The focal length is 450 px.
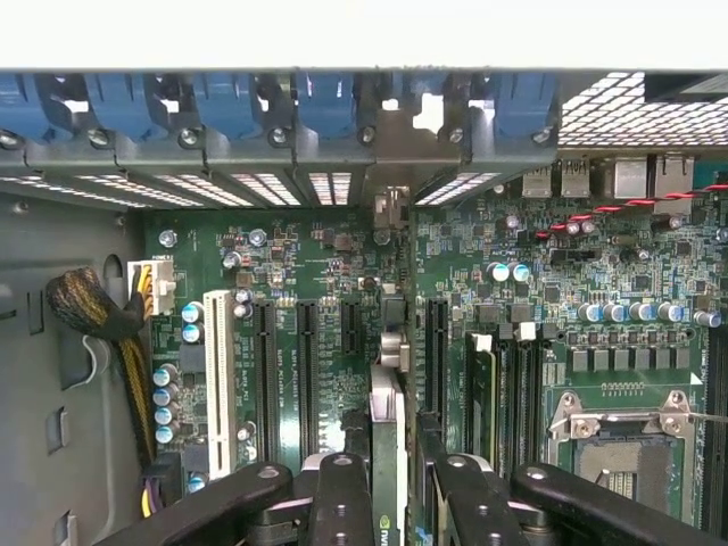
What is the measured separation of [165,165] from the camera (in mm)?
103

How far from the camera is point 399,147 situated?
0.104m

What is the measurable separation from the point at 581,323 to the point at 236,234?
173mm

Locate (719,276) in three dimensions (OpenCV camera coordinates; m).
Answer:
(0.178, -0.001, 0.221)

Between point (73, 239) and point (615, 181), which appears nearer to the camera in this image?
point (73, 239)

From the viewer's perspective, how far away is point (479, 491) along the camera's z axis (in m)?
0.088

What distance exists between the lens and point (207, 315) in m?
0.199

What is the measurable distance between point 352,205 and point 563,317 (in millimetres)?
117

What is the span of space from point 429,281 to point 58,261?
151 millimetres

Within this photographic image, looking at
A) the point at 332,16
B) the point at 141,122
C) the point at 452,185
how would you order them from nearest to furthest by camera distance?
1. the point at 332,16
2. the point at 141,122
3. the point at 452,185

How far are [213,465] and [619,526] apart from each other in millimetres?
171

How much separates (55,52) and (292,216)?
0.494 feet

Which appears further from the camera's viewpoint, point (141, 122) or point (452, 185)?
point (452, 185)

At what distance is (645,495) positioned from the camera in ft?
0.735

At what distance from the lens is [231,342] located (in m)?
0.208

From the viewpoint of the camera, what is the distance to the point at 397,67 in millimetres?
63

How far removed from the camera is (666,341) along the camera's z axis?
22.1 cm

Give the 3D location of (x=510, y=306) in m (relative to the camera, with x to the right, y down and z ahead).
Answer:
(0.071, 0.014, 0.215)

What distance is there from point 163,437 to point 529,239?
19.3 cm

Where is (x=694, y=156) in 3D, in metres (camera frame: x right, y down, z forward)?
(0.141, -0.052, 0.188)

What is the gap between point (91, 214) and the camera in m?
0.175

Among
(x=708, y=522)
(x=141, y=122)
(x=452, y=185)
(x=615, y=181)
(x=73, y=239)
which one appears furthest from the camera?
(x=708, y=522)
